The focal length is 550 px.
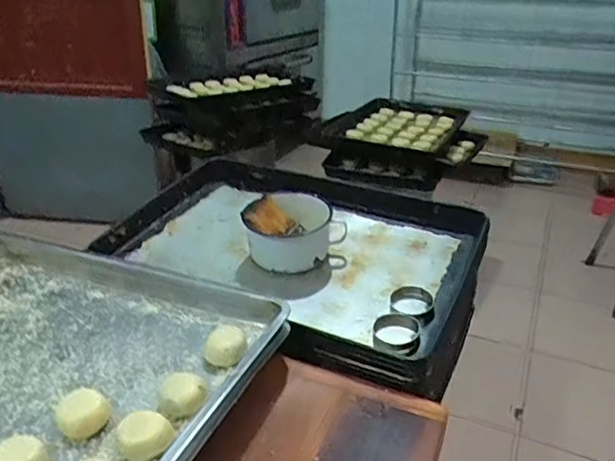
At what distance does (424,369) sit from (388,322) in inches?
4.33

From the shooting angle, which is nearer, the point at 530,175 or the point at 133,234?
the point at 133,234

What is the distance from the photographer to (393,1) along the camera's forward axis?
2.417 metres

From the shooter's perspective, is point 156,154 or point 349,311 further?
point 156,154

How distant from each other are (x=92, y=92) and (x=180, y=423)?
188.4 centimetres

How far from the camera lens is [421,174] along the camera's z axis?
171.8cm

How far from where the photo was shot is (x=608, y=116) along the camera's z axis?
230.6 cm

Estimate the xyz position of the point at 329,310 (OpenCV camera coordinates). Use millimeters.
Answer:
(33, 121, 839)

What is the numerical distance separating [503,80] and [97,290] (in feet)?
6.405

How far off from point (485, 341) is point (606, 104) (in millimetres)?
1231

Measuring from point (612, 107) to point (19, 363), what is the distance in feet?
7.736

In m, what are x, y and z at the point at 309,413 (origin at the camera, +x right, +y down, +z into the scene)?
(0.002, 0.217, 0.656)

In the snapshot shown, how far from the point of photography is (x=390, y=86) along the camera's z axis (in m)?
2.714

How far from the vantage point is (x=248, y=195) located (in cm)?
111.0

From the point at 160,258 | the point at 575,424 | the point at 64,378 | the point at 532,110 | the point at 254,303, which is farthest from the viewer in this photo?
the point at 532,110

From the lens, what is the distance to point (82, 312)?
0.777 meters

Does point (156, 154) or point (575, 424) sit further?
point (156, 154)

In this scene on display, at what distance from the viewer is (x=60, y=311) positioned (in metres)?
0.779

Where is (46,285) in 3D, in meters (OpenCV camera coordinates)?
(-0.392, 0.083, 0.832)

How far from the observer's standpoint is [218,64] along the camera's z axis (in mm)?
2568

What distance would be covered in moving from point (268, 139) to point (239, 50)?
2.230 feet

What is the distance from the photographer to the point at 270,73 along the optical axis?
2185 mm

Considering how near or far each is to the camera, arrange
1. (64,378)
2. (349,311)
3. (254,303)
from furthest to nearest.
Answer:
(349,311), (254,303), (64,378)
